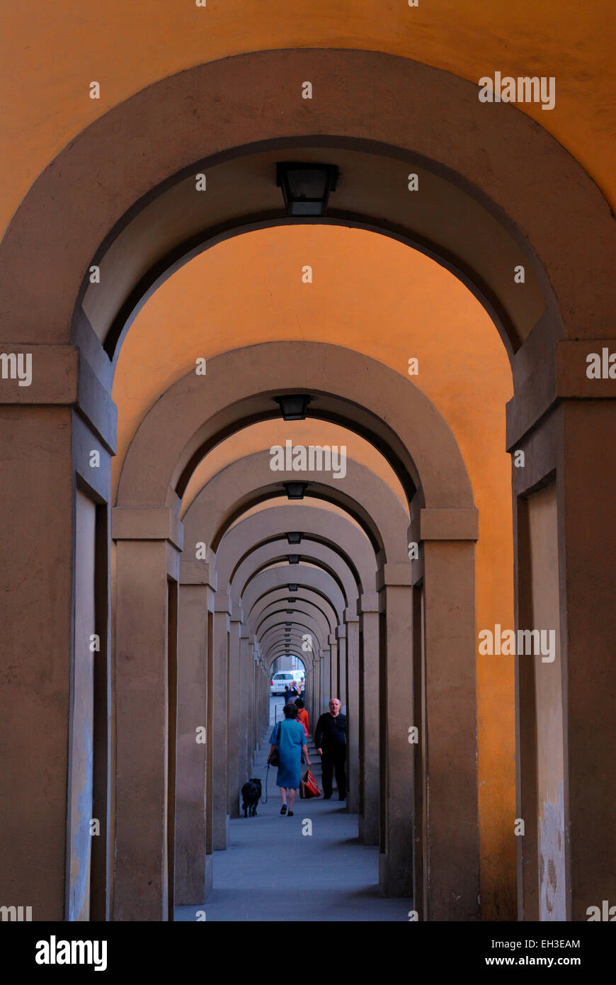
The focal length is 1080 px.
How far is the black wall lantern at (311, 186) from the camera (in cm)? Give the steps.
Edges: (276, 183), (337, 183)
Actual span ≈ 28.5 cm
Span in the image = 337 − 276 = 61 px
Distance from the camera = focal length × actual span / span in the image = 1080 × 28.5 / 61 = 504.6 cm
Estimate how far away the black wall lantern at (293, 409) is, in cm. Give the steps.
Edges: (274, 398), (311, 398)
Actual span ≈ 30.9 cm
Span in the image = 311 − 274 = 37 px
Distance from the camera = focal length × actual span / span in the image = 1080 × 30.9 / 37 = 901.9 cm
